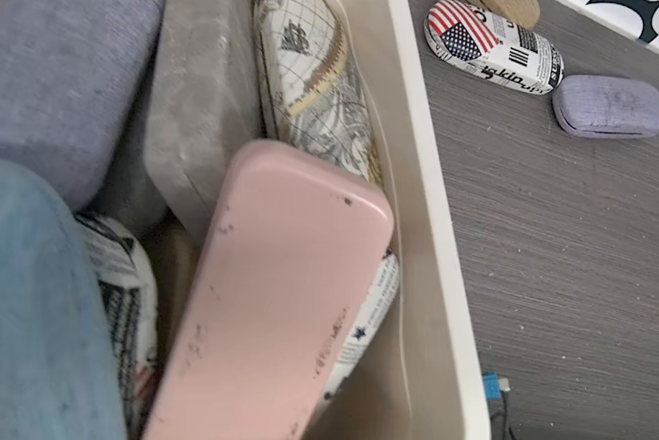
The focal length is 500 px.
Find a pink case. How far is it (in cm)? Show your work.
Position in the image: (266, 322)
Edge pixels: (186, 307), (340, 357)
Size in pixels = sqrt((340 - 186)^2 + (357 - 307)^2) = 162 px
Real size ≈ 6.0 cm
Depth = focal length * real size / size in pixels = 500 * 6.0 / 162 = 18.5 cm
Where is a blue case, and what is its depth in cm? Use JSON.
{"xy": [13, 338], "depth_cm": 14.7}
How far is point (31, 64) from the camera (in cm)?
18.9
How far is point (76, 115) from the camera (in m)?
0.19
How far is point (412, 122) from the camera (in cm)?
24.3
